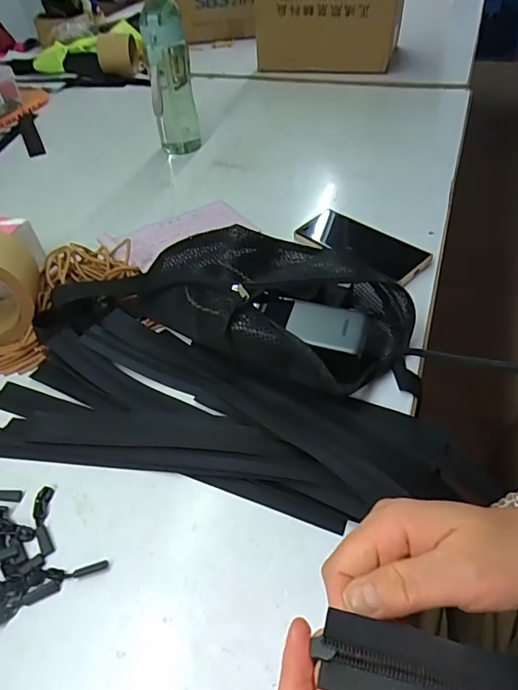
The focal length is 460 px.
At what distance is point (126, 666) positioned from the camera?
0.29 meters

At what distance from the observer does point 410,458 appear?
1.253 ft

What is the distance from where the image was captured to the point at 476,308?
1.84 m

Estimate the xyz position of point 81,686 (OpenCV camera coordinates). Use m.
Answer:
(-0.114, 0.220, 0.285)

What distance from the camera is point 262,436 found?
0.40 m

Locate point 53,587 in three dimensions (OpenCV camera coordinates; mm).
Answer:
(-150, 177, 325)

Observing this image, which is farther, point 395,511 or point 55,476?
point 55,476

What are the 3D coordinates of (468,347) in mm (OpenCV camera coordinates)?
(868, 10, 1933)

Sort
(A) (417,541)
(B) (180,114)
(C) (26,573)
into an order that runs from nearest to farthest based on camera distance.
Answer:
(A) (417,541) < (C) (26,573) < (B) (180,114)

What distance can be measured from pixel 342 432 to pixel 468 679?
220mm

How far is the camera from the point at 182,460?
38.7 cm

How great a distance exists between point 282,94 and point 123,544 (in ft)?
3.21

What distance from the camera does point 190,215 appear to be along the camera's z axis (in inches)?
25.73

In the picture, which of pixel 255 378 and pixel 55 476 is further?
pixel 255 378

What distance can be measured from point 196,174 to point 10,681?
712 mm

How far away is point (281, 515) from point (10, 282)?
340 mm

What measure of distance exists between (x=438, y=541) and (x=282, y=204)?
53.9 cm

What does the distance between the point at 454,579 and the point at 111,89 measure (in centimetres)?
118.8

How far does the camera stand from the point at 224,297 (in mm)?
454

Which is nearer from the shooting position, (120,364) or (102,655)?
(102,655)

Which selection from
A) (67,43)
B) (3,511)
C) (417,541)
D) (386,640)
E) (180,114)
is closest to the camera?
(386,640)

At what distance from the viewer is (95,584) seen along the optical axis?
32.7 centimetres

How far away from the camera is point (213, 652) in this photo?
0.971ft
